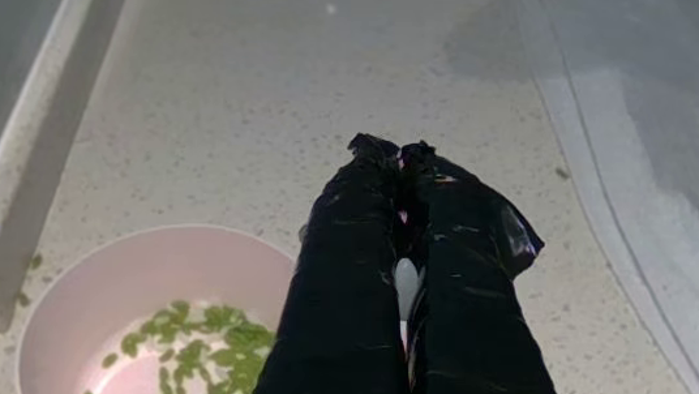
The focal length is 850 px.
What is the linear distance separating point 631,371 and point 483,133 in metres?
0.159

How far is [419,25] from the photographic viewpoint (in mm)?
541

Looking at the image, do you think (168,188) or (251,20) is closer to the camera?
(168,188)

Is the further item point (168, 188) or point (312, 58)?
point (312, 58)

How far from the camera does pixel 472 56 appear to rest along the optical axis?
0.520 m

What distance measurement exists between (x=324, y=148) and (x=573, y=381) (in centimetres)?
17.9

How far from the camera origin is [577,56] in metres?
0.516

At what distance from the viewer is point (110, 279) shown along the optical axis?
34.7 centimetres

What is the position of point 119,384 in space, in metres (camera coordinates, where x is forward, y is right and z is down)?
(0.342, -0.095, 0.077)

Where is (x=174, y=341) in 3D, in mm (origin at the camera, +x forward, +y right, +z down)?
(357, -75, 62)

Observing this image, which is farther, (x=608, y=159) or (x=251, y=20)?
(x=251, y=20)

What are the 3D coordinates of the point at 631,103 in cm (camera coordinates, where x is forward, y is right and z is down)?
(48.4, 15.7, -5.1)

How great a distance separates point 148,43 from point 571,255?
0.281 m

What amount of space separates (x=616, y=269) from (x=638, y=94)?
0.434 ft

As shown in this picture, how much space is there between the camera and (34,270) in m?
0.386

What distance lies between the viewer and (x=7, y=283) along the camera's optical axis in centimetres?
36.1

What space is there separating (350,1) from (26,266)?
10.96 inches

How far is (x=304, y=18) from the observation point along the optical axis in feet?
1.782

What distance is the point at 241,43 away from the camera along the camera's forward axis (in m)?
0.523

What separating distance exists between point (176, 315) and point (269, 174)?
10.6 centimetres

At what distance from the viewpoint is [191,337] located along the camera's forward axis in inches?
14.13
